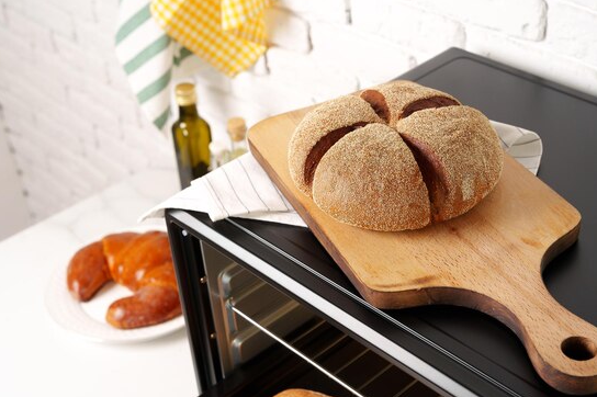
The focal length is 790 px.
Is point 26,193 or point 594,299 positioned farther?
point 26,193

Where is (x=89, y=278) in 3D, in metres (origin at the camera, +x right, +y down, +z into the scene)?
(-0.38, 0.15, 1.45)

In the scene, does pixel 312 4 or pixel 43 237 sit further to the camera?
pixel 43 237

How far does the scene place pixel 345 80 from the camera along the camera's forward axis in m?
1.42

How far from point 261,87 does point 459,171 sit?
0.91 metres

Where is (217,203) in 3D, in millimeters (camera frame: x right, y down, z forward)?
(-88, 5, 866)

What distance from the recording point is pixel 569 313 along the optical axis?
66 centimetres

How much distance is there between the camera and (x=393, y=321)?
28.2 inches

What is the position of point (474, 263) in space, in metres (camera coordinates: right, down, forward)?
(0.16, 0.06, 0.72)

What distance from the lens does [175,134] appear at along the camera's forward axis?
5.04 feet

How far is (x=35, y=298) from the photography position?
1.54 metres

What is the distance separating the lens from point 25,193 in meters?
2.69

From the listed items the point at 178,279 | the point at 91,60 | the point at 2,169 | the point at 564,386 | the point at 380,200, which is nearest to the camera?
the point at 564,386

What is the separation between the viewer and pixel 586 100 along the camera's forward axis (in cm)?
102

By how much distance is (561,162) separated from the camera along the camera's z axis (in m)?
0.90

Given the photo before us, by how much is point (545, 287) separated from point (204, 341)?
0.47 m

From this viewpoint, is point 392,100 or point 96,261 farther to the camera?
point 96,261

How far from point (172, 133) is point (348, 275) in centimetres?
86

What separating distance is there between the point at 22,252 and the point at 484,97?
1071mm

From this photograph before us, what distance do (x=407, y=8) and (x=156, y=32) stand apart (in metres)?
0.51

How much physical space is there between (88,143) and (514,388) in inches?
71.9

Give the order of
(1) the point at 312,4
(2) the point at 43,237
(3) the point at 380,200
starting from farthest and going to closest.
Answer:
(2) the point at 43,237
(1) the point at 312,4
(3) the point at 380,200

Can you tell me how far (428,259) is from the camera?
2.40 feet
